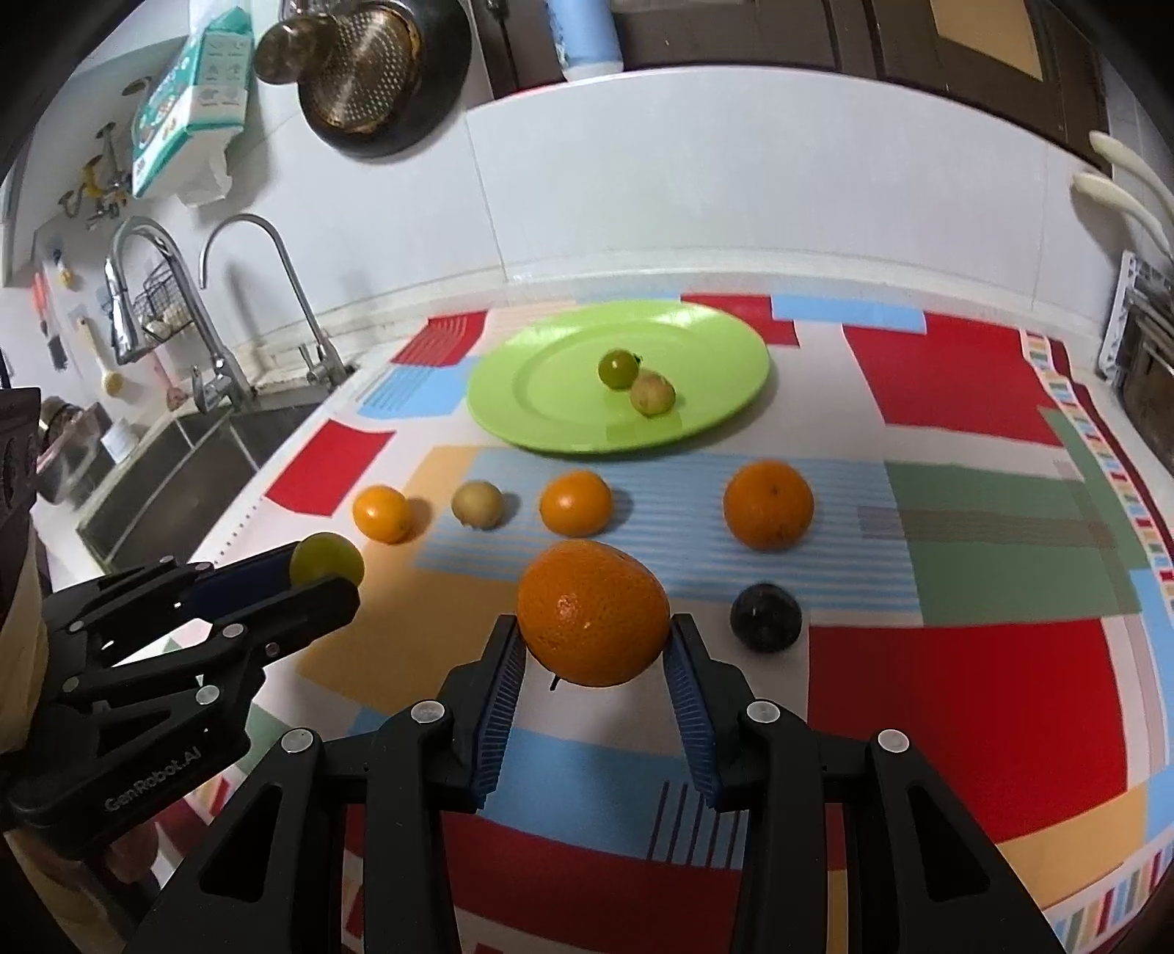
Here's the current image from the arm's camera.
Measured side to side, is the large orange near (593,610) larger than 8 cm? no
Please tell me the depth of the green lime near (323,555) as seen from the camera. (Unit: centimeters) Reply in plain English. Maybe 13.2 cm.
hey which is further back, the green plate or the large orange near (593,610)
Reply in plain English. The green plate is deeper.
